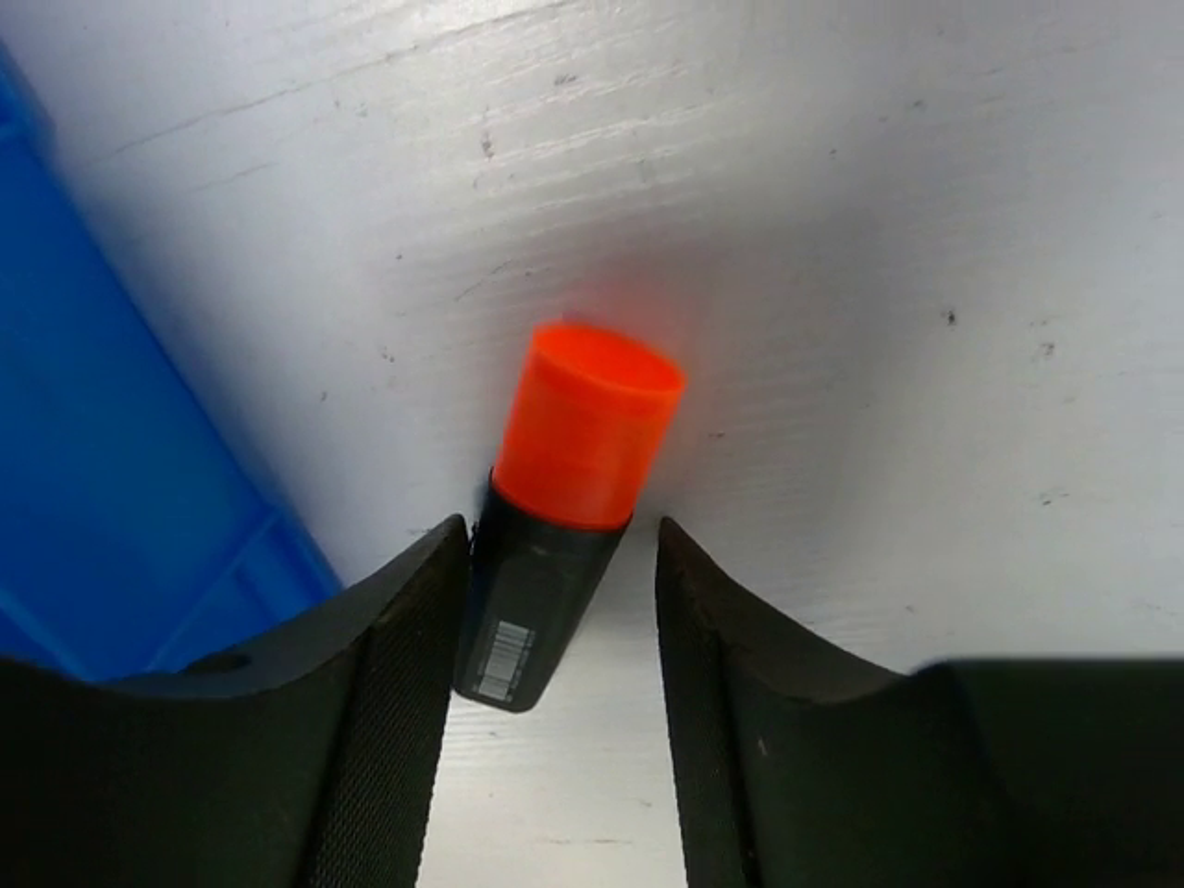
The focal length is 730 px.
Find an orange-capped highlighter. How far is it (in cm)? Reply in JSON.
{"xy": [598, 396], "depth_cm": 11.5}
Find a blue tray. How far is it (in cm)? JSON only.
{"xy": [145, 555], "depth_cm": 12.1}
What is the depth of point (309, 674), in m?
0.072
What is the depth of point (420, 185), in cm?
11.3
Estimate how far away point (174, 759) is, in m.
0.049
